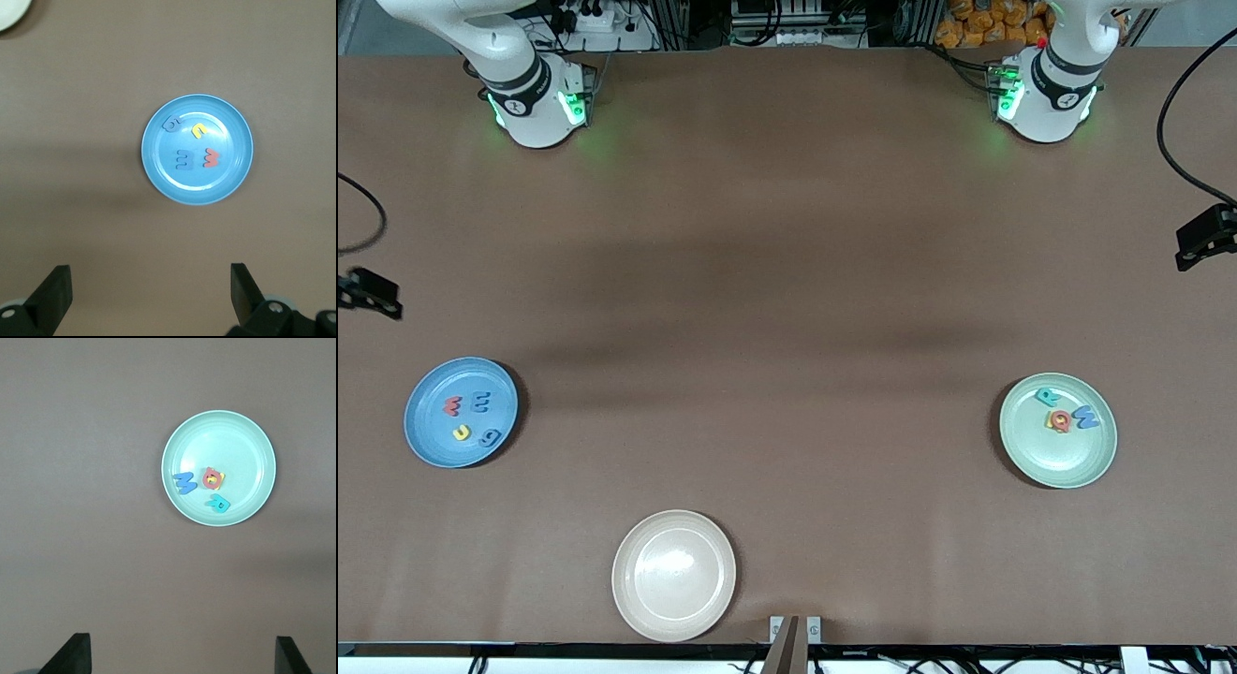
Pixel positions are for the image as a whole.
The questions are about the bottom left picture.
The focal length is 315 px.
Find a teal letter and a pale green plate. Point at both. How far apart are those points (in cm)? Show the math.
Teal letter: at (218, 504), depth ≈ 56.9 cm
Pale green plate: at (241, 442), depth ≈ 55.8 cm
Gap in the image plane ≈ 11.7 cm
Depth gap = 56.9 - 55.8 = 1.1 cm
Distance = √(gap in the image plane² + depth gap²) = √(11.7² + 1.1²) = 11.8 cm
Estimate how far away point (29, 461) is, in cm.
57.6
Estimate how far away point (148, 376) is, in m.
0.549
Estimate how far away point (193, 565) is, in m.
0.601
